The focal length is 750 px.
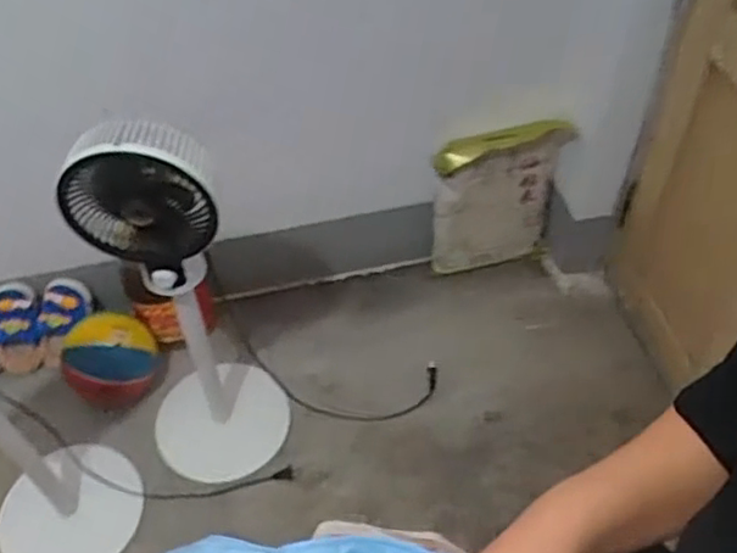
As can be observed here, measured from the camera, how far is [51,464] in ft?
4.91

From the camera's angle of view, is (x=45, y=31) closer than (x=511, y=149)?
Yes

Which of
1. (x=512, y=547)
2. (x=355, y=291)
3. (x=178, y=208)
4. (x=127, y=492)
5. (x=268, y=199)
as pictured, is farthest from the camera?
(x=355, y=291)

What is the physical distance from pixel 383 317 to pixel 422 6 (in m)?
0.79

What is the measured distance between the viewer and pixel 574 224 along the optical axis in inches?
74.22

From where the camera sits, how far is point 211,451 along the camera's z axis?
1.59 meters

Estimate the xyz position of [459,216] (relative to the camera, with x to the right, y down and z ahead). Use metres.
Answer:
(0.216, -0.143, 1.810)

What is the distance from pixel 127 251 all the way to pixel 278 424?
0.63 metres

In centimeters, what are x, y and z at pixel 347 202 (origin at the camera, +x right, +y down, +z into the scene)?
(-5.1, -17.9, 183.0)

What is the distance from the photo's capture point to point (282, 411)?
1.65 meters

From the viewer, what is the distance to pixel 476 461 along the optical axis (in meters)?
1.62

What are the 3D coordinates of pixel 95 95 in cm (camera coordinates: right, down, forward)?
(-52.8, -35.0, 143.1)

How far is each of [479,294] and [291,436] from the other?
60.7cm

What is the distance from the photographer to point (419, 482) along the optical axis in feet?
5.21

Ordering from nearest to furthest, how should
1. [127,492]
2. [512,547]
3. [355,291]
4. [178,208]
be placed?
[512,547], [178,208], [127,492], [355,291]

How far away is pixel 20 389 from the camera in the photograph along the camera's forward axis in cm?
173.0

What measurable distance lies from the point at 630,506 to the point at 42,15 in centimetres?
127.0

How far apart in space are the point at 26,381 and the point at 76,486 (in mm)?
358

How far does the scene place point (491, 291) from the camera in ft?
6.30

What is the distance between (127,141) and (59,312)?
870 millimetres

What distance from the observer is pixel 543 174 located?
1823 millimetres

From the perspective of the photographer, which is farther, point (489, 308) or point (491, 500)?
point (489, 308)

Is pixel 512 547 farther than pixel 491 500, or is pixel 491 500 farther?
pixel 491 500
